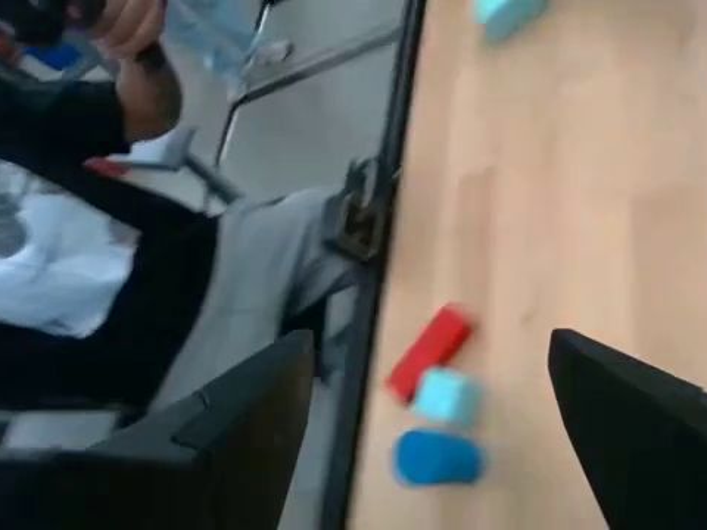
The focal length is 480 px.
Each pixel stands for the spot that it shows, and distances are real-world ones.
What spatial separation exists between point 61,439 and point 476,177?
711 millimetres

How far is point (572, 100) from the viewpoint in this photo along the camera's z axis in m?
0.348

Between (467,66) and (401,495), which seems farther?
(467,66)

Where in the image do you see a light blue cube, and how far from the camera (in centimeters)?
(445, 396), 29.8 centimeters

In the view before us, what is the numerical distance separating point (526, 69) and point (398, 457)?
12.57 inches

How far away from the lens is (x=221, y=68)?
2577mm

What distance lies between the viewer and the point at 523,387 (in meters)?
0.296

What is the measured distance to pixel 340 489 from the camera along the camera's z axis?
13.76 inches

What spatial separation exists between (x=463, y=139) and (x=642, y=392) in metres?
0.358

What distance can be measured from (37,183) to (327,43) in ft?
5.323

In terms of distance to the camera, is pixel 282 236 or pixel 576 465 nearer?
pixel 576 465

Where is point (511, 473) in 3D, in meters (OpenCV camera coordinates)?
(0.096, 0.126, 0.282)

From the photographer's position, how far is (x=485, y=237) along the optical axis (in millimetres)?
353

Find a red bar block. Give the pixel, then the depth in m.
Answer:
(427, 354), 0.328 m

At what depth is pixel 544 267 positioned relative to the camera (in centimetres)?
31.6

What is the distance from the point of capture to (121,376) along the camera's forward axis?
28.82 inches

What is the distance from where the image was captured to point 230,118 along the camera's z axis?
2.317 meters

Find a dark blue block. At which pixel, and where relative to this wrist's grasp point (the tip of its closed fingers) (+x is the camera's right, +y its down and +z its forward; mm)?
(435, 457), offset (26, 86, 148)

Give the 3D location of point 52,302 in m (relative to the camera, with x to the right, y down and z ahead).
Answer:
(-0.403, 0.050, 0.671)

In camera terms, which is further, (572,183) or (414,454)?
(572,183)
